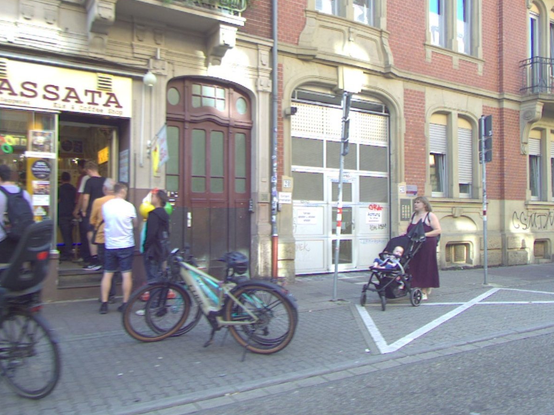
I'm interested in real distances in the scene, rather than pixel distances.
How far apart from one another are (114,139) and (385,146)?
20.4 feet

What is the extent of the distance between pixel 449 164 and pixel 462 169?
2.62 ft

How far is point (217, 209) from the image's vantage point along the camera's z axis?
8518mm

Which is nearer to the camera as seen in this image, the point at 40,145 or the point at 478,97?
the point at 40,145

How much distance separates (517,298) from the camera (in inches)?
303

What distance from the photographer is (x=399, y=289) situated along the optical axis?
7.24m

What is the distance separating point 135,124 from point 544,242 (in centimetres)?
1230

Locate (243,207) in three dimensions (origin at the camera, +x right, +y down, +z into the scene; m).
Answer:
(-0.66, 0.01, 8.84)

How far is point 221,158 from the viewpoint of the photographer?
28.2 feet

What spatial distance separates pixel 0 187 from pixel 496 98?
1230 cm

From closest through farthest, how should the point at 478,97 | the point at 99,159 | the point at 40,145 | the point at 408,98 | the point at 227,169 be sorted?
the point at 40,145
the point at 227,169
the point at 99,159
the point at 408,98
the point at 478,97

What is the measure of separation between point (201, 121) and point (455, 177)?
7.27 m

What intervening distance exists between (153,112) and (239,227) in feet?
8.53

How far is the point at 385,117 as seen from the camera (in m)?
10.9

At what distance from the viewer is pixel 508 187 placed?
13169 mm

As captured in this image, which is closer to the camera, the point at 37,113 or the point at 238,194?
the point at 37,113

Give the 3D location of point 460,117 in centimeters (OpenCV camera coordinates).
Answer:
(482, -229, 1254)

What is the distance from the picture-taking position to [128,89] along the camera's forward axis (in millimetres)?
7409

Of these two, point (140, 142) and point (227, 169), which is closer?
point (140, 142)

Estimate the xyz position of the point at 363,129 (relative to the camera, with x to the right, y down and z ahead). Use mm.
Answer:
(1958, -1715, 10686)

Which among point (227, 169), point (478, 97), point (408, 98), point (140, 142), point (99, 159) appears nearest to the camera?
point (140, 142)

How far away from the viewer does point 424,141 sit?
37.4ft

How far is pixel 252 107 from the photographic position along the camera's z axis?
8.76m
